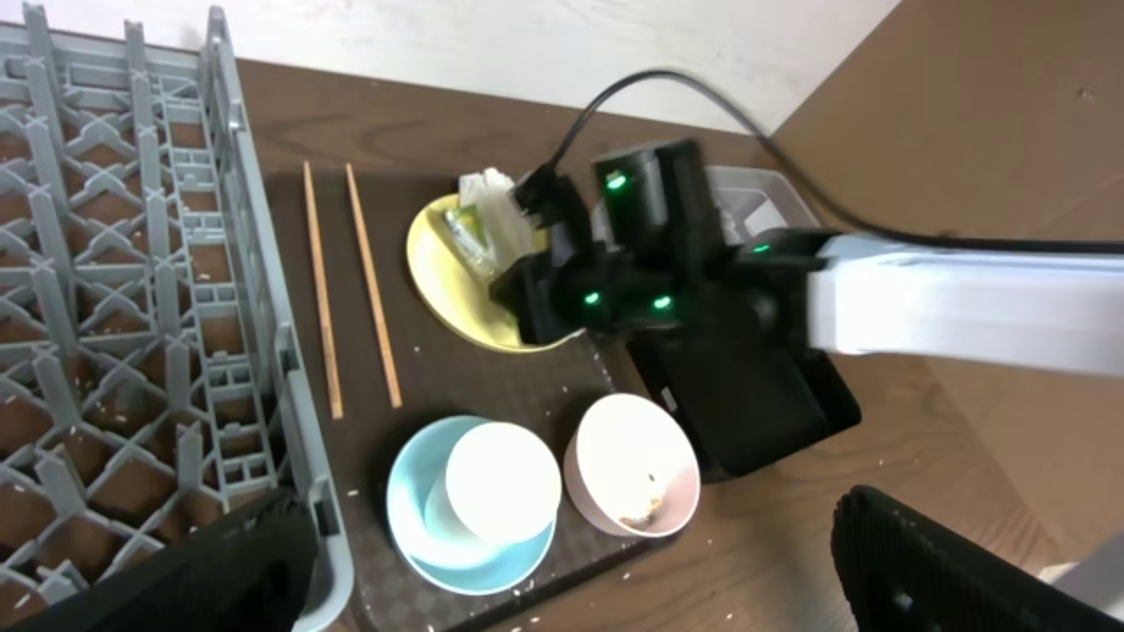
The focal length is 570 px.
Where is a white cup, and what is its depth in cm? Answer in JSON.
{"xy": [494, 499], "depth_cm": 34.6}
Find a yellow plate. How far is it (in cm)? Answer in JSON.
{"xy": [453, 295], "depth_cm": 51.7}
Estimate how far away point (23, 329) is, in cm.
34.2
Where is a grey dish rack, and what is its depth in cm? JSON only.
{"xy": [158, 413], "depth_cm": 35.3}
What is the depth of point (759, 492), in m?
0.577
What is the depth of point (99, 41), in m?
0.452
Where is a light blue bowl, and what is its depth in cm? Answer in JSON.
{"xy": [469, 571], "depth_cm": 39.3}
